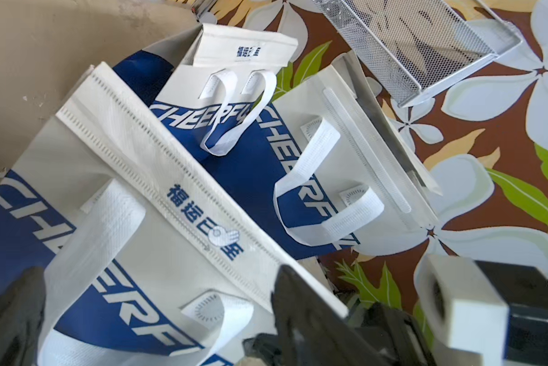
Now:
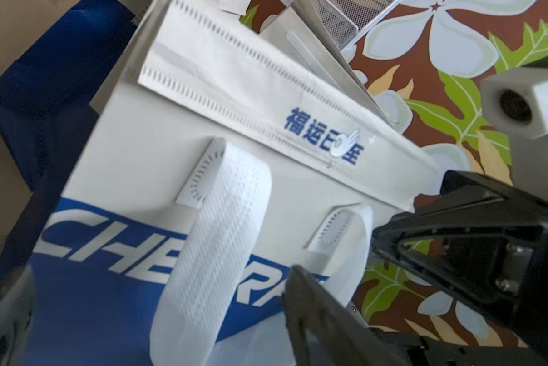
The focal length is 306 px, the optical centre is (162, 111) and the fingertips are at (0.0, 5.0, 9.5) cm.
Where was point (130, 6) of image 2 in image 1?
[170, 61]
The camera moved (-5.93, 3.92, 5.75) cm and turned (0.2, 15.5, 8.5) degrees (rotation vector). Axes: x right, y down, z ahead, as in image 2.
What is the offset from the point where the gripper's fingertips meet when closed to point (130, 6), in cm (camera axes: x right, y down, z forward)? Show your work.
In image 1: (170, 61)
Lens distortion: small
With the camera's turn undone = (170, 61) rotated by (-0.2, -15.5, -8.5) degrees = (78, 66)
Disparity in y = 66 - 6 = 60 px
Pixels from centre = 66 - 111 = -45 px
Depth = (focal length * move down - pixels from centre * move ahead) / disparity = (306 * 3.92 - (-45) * 5.75) / 60 = (1199.52 - (-258.75)) / 60 = 1458.27 / 60 = 24.3 cm
Right of the camera: about -2.5 cm
Down from the camera: about -7.8 cm
From the fingertips = (right, down, depth) - fingertips = (-2.5, -7.8, 24.3) - (0.0, 5.0, 9.5) = (-2.5, -12.8, 14.8) cm
Between the fingers? no
